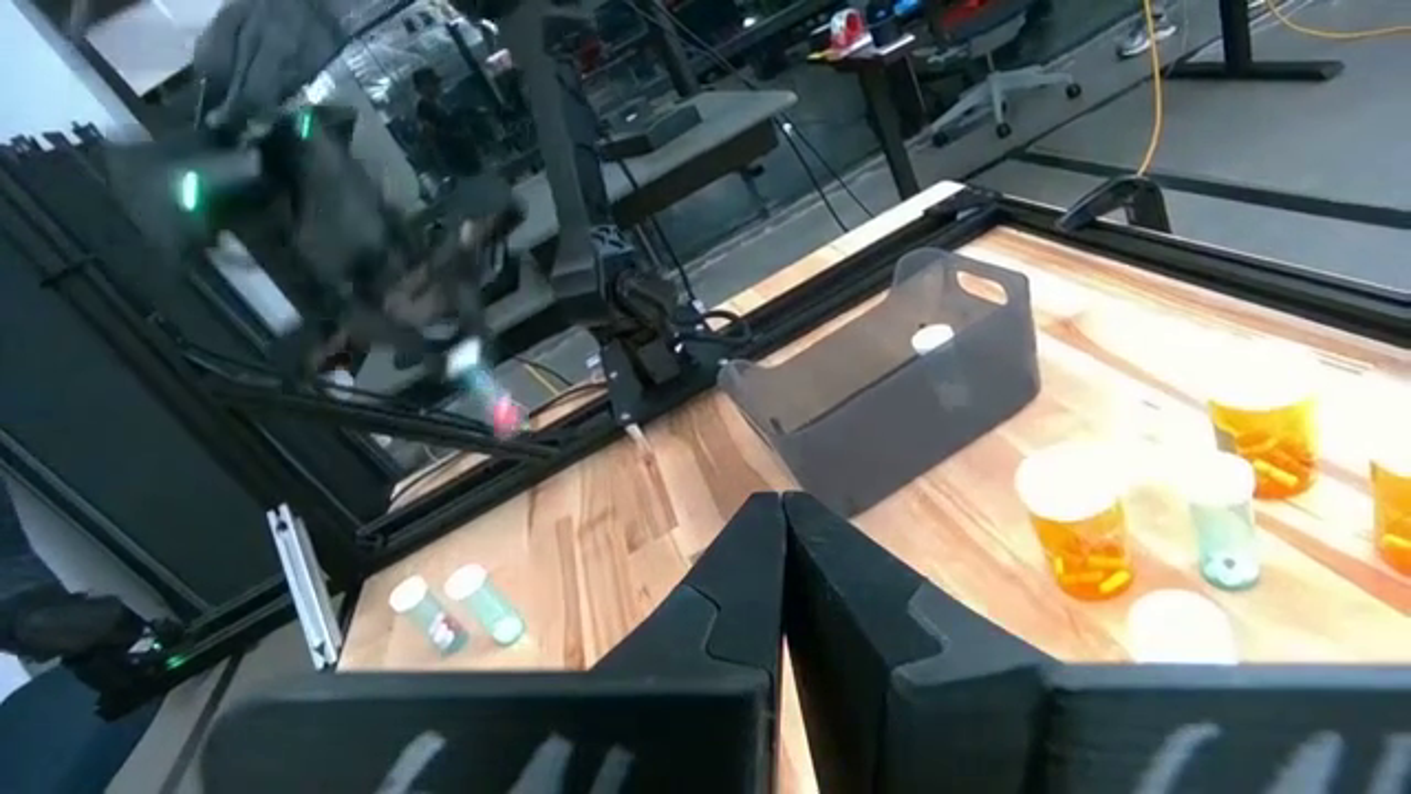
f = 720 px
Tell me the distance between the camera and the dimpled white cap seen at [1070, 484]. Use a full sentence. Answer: The dimpled white cap seen at [1070, 484] is at a depth of 32.2 centimeters.
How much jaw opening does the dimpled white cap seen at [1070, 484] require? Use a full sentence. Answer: Side to side, the width of the dimpled white cap seen at [1070, 484] is about 4.2 centimeters.
